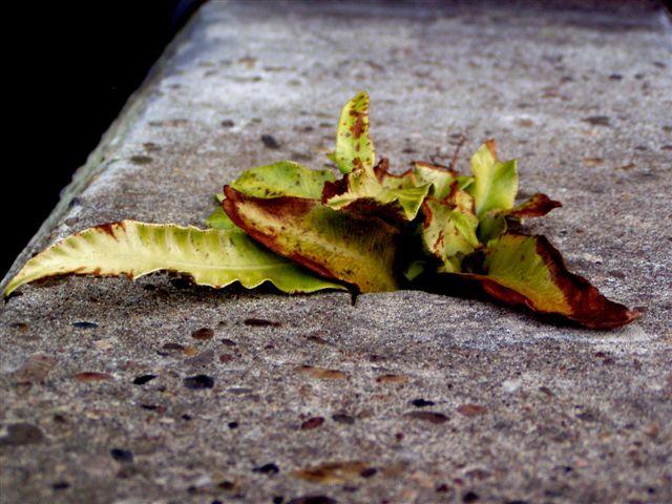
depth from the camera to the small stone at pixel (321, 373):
14.2 in
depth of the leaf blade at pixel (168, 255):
15.4 in
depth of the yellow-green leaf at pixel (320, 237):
15.8 in
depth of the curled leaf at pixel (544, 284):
15.4 in
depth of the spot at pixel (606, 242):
17.4 in
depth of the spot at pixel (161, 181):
19.2 in
